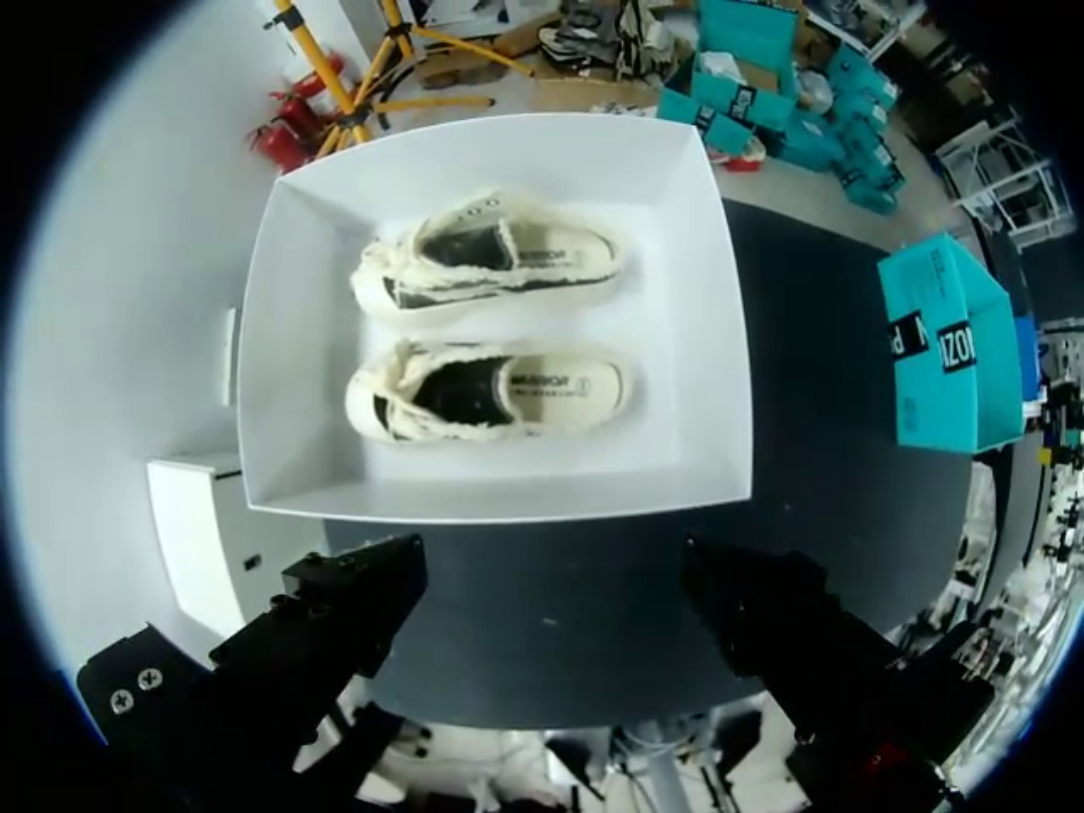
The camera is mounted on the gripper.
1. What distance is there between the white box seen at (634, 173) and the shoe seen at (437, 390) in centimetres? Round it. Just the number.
28
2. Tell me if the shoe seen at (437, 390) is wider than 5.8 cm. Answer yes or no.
Yes
